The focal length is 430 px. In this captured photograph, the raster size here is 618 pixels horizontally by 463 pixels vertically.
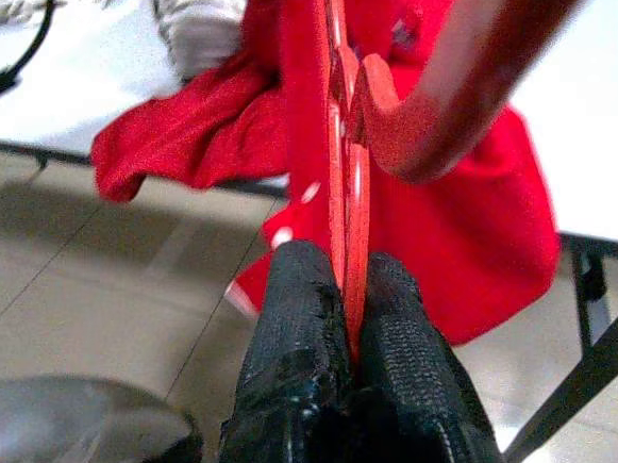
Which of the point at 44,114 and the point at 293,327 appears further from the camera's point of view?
the point at 44,114

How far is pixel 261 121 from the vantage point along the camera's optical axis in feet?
1.18

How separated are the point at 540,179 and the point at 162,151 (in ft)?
0.88

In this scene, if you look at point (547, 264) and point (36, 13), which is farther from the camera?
point (36, 13)

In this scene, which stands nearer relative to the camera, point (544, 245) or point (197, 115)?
point (544, 245)

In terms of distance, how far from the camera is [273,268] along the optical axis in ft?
0.25

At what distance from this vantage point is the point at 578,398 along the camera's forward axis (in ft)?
1.59

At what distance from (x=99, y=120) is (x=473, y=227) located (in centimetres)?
31.3

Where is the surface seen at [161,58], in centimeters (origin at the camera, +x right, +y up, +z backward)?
(-15.2, 17.8, -43.4)

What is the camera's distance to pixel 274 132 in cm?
34.5

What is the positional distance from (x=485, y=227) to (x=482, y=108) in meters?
0.21

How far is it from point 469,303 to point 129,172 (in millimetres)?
250

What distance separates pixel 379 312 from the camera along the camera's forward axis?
6.6 centimetres

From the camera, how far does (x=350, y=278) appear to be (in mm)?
70

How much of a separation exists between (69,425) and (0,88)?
1.097 ft

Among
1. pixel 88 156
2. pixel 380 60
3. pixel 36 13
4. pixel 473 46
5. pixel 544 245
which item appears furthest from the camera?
pixel 36 13

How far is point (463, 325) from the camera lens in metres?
0.25

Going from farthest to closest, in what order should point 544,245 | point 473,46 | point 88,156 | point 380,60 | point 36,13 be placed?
point 36,13 > point 88,156 > point 544,245 > point 380,60 > point 473,46

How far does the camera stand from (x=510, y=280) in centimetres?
24.9

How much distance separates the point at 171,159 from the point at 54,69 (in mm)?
222

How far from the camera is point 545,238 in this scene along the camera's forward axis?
242mm

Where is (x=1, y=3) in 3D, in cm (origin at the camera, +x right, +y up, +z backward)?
(-40.6, 30.0, -55.8)

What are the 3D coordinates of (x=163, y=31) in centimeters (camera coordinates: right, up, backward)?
(-13.5, 18.5, -39.1)
